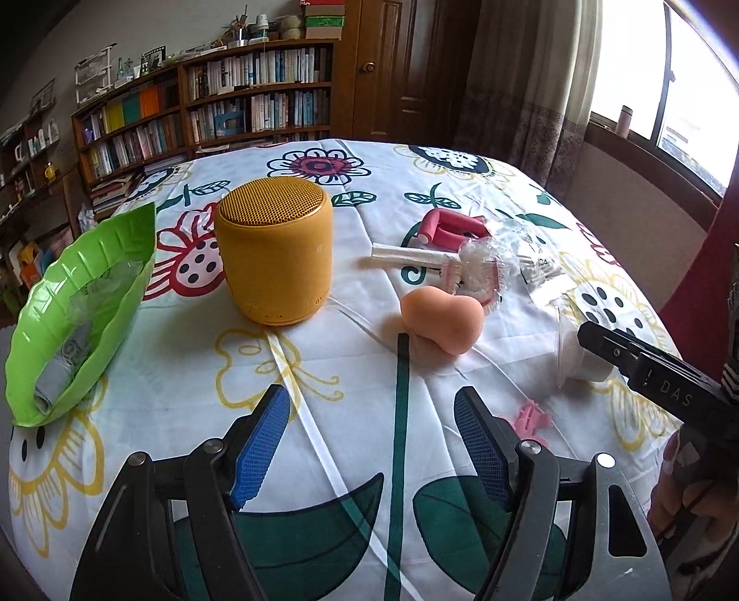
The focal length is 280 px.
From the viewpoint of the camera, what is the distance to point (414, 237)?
26.8cm

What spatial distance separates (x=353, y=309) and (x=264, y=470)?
13.4 centimetres

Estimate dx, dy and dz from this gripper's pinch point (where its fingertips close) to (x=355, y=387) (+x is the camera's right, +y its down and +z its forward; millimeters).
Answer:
(-8, 9, 33)

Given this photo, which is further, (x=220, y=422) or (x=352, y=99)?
(x=352, y=99)

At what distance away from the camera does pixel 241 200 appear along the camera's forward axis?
0.138m

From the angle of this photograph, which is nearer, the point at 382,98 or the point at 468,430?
the point at 468,430

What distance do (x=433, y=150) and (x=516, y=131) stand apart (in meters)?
1.110

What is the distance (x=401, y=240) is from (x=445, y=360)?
0.131 m

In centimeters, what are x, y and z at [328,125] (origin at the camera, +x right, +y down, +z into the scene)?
(-22.1, -98.9, 125.2)

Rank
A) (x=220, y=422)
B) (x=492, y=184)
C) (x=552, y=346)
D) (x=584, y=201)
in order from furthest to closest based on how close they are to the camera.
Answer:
(x=584, y=201) → (x=492, y=184) → (x=552, y=346) → (x=220, y=422)

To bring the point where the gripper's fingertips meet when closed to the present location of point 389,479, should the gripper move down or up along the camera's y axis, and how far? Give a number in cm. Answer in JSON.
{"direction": "down", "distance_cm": 5.2}

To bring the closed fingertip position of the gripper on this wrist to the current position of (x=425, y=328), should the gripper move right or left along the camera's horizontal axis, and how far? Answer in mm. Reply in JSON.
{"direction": "right", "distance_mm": 35}

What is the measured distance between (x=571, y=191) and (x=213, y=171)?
1446 millimetres

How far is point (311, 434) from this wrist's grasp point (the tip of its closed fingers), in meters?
0.046

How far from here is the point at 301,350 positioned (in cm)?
17.5

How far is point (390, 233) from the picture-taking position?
267 mm

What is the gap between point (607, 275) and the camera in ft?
0.915

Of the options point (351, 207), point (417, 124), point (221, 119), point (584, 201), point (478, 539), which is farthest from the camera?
point (417, 124)

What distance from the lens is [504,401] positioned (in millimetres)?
163

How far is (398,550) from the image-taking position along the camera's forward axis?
0.341 ft

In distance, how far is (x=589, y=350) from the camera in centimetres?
14.8

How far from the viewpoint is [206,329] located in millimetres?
177

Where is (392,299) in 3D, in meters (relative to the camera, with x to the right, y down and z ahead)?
(0.016, -0.010, 0.211)

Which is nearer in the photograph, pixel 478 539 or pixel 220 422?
pixel 478 539

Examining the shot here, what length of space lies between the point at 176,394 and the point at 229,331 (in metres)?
0.058

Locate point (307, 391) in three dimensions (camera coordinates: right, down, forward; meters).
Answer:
(-0.037, 0.045, 0.158)

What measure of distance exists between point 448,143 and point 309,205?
6.245 ft
